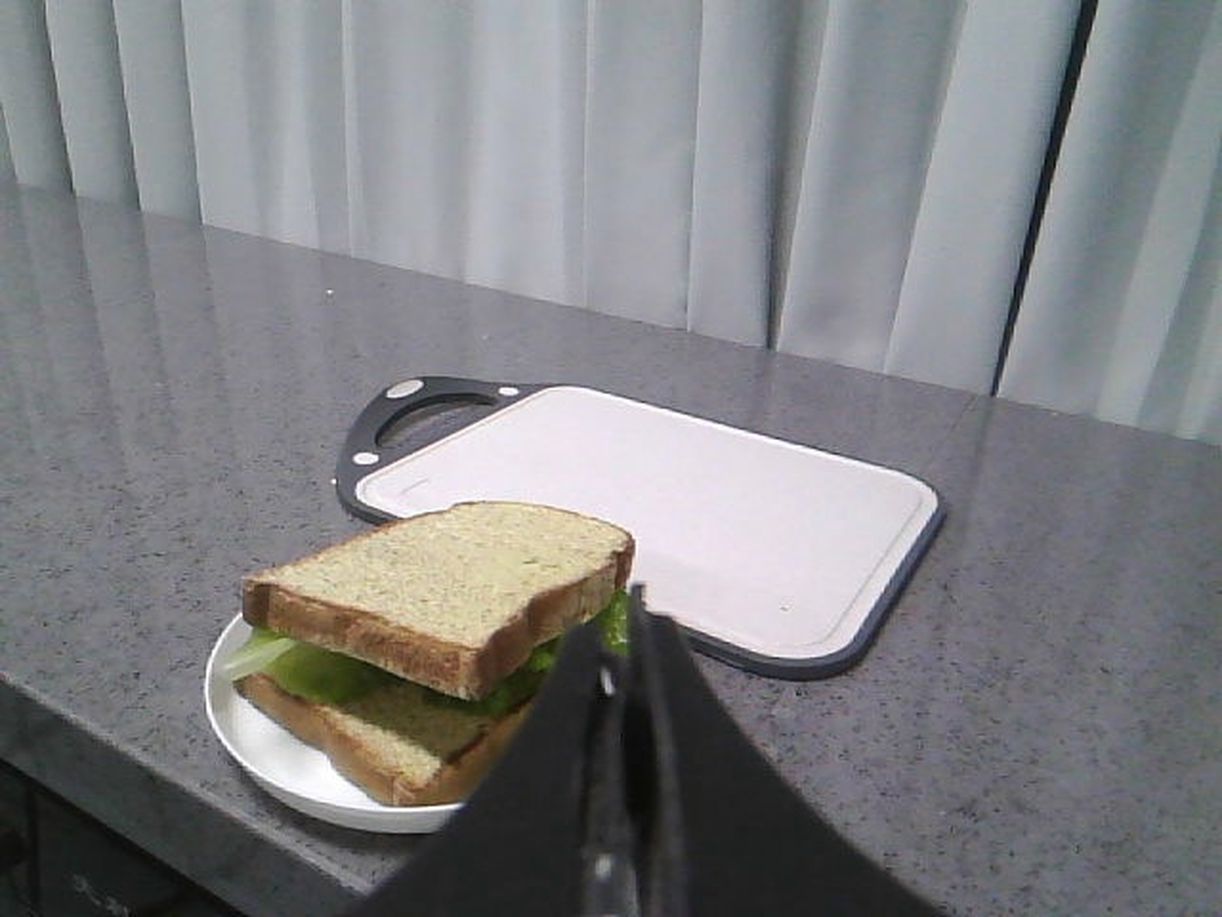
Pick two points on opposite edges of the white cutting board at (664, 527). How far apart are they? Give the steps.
Physical size ~ 31.1 cm
Endpoints: (403, 457), (897, 590)
Size in pixels = sqrt((897 - 403)**2 + (590 - 457)**2) = 512 px
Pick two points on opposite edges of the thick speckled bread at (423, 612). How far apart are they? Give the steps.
Physical size ~ 13.3 cm
Endpoints: (312, 642), (630, 558)
Size in pixels = sqrt((630 - 312)**2 + (642 - 558)**2) = 329 px
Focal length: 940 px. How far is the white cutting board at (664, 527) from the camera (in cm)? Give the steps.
Depth = focal length * physical size / size in pixels = 940 * 31.1 / 512 = 57.1 cm
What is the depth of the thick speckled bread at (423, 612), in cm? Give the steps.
Depth = focal length * physical size / size in pixels = 940 * 13.3 / 329 = 38.0 cm
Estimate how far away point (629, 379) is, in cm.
77.6
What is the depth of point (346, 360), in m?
0.78
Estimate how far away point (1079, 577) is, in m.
0.52
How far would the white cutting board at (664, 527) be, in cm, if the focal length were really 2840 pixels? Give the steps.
Depth = focal length * physical size / size in pixels = 2840 * 31.1 / 512 = 172.5 cm
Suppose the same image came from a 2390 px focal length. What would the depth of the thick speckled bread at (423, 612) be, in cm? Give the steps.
Depth = focal length * physical size / size in pixels = 2390 * 13.3 / 329 = 96.6 cm
